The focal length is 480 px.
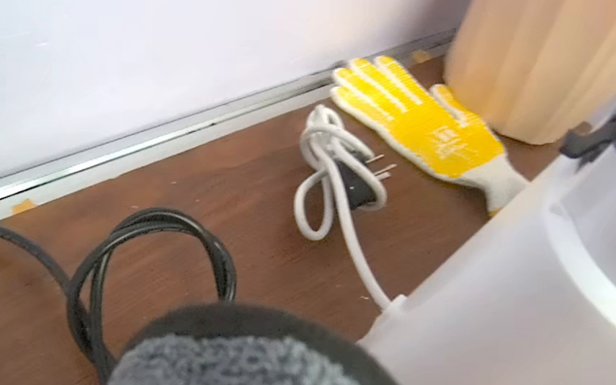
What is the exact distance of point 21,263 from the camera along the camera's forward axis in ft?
0.948

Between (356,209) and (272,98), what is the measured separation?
5.50 inches

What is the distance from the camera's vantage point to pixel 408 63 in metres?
0.617

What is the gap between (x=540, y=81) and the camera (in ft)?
1.789

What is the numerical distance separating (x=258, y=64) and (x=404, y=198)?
0.583 feet

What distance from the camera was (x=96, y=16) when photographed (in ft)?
1.017

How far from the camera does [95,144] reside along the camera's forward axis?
38.3cm

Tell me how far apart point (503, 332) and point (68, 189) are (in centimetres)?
29.5

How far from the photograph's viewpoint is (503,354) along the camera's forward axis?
0.191 meters

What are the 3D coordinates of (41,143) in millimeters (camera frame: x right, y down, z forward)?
(-199, -35, 339)

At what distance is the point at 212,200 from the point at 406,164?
0.675 feet

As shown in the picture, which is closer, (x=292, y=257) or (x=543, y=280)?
(x=543, y=280)

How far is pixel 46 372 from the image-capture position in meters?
0.253

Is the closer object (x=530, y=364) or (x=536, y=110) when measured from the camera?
(x=530, y=364)

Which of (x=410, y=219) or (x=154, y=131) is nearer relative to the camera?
(x=154, y=131)

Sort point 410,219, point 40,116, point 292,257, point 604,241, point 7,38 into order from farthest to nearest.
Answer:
point 410,219 → point 292,257 → point 40,116 → point 7,38 → point 604,241

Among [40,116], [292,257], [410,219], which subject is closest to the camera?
[40,116]

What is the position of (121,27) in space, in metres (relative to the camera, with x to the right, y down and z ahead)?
(-0.129, -0.104, 0.332)

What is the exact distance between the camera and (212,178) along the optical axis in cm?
40.0

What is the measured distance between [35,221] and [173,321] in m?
0.300

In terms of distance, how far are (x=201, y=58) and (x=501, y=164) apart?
0.304 m

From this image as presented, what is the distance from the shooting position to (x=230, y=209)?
0.386m

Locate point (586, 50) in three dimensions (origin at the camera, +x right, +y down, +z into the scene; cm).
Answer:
(24.1, -11.3, 51.6)
